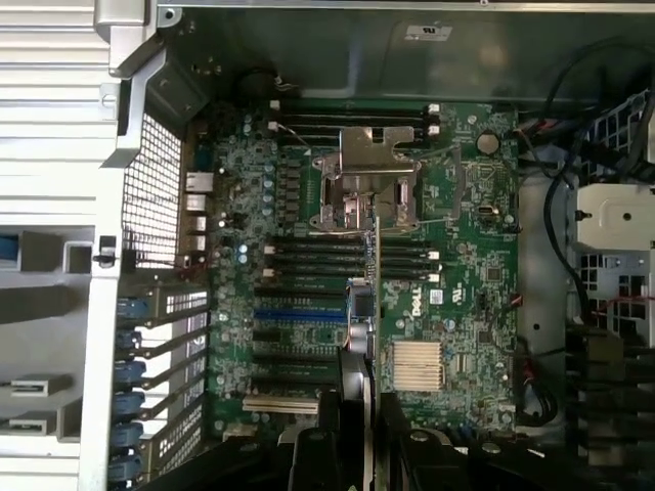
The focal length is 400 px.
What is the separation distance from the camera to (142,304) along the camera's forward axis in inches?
10.25

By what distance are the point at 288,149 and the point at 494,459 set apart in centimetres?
33.2

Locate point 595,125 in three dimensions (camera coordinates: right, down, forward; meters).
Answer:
(0.244, -0.114, 0.362)

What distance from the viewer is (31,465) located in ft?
1.298

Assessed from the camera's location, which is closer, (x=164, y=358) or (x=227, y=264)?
(x=164, y=358)

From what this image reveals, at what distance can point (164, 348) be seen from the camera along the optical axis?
289 mm

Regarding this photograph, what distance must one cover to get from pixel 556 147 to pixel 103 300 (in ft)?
1.295

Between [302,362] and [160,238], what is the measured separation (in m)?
0.168

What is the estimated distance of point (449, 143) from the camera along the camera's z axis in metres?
0.381

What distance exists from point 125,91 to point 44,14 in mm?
284

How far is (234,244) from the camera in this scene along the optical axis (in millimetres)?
381

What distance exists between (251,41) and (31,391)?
1.216ft

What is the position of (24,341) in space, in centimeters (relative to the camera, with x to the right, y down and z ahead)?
(-30.3, 9.1, 39.9)

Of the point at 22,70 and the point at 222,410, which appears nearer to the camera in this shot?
the point at 222,410

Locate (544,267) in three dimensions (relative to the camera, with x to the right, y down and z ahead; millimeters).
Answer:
(206, 16, 377)

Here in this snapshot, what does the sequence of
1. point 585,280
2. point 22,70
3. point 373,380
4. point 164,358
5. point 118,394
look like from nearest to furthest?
point 373,380 < point 118,394 < point 164,358 < point 585,280 < point 22,70

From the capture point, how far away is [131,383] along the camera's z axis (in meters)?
0.250

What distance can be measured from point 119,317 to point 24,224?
0.272m

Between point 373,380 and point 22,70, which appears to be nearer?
point 373,380

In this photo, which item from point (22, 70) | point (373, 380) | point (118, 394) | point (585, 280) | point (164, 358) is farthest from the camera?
point (22, 70)

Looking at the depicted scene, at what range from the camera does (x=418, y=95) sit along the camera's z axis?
37.6 centimetres

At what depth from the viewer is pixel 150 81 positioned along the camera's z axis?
0.845 feet

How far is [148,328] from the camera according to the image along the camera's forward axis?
268 millimetres
